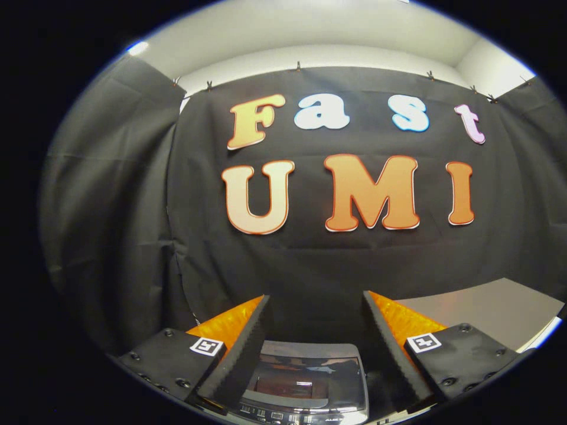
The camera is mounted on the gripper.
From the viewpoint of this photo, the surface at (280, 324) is 27.6 in away.
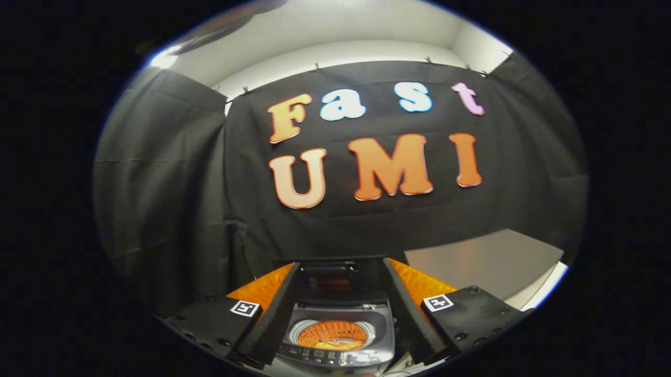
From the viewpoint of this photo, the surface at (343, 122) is 33.4 in away.
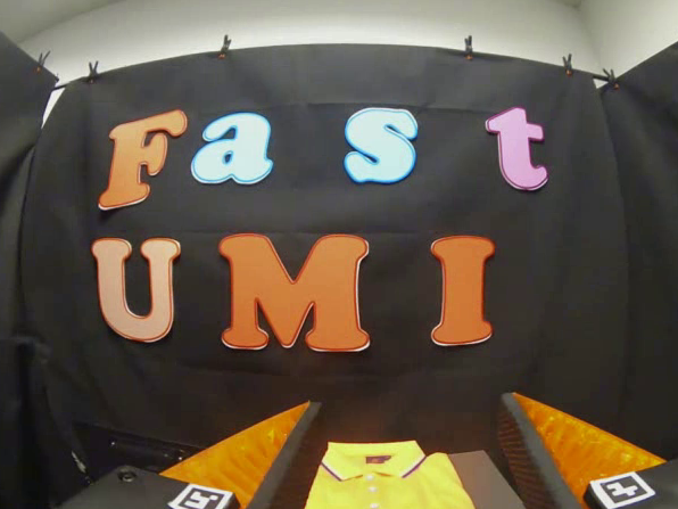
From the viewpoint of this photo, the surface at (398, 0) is 61.6 in away.
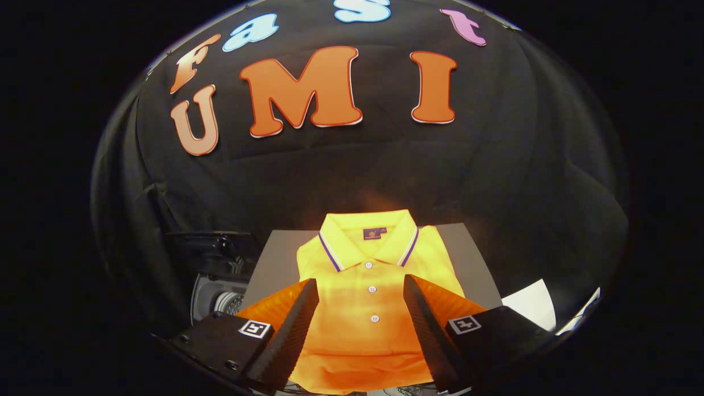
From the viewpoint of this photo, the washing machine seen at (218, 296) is 18.9 in away.
